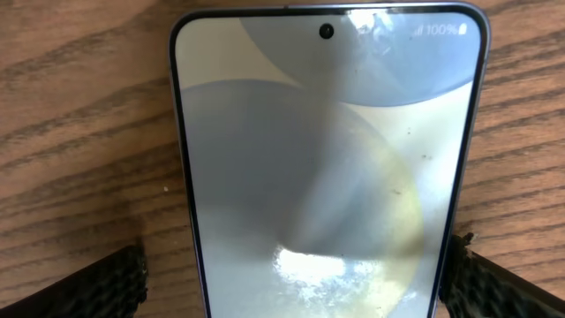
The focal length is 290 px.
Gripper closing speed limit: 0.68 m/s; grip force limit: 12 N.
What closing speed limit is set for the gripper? 0.68 m/s
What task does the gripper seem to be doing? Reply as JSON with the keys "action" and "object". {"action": "grasping or about to grasp", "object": "phone"}
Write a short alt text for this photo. A phone with a pale screen showing large curved shapes lies between two black gripper fingers over a brown wood-grain surface.
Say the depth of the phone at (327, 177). 7.8 centimeters
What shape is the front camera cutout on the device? A small circle
